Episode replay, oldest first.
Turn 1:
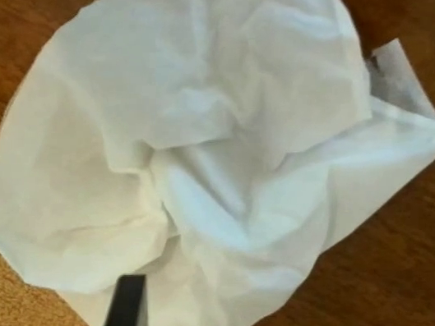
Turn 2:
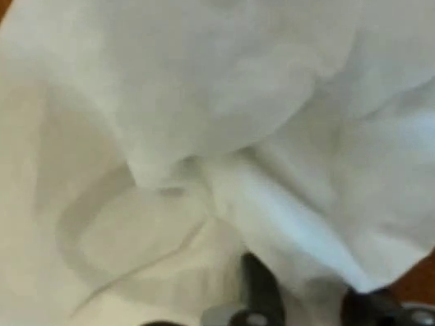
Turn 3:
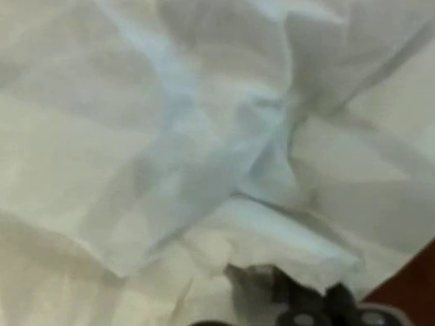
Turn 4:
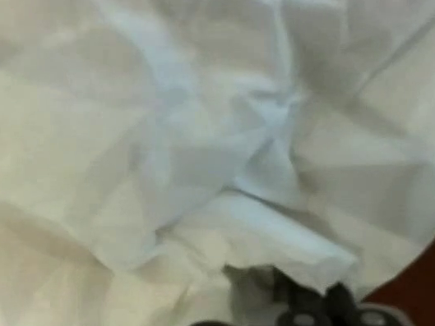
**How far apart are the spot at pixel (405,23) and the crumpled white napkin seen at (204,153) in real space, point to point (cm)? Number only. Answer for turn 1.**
8.6

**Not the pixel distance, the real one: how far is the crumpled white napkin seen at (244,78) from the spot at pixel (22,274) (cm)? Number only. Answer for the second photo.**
8.1

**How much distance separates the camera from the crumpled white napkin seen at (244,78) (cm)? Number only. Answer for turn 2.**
14.7

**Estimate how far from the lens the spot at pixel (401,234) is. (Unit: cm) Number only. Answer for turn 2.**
15.1

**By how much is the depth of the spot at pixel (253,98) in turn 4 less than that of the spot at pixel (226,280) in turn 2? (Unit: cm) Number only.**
2.5

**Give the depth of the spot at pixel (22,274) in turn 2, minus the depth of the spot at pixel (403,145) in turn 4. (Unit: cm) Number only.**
3.1

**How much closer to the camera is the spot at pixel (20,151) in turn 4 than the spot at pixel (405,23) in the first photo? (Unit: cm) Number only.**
8.9

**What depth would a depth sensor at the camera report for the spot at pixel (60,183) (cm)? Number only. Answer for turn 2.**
15.9

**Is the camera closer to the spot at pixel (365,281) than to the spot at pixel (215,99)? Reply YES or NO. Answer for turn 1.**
NO

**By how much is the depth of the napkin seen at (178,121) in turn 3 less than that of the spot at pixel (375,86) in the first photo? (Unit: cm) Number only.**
9.4

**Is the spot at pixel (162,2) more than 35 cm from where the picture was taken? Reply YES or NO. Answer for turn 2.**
NO

